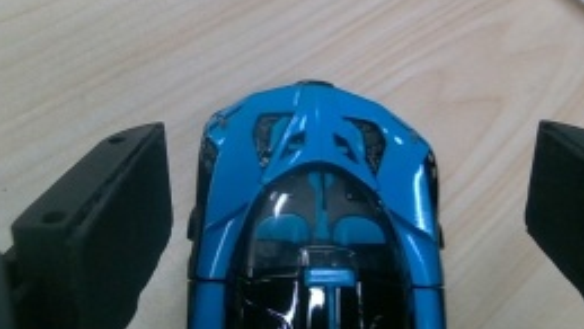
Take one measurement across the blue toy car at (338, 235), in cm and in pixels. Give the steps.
True size ≈ 6.6 cm
Edge pixels: (188, 235), (440, 235)
Size in pixels = 440 - 188 = 252 px
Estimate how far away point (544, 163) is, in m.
0.087
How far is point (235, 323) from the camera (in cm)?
11.0
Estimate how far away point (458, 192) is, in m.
0.161
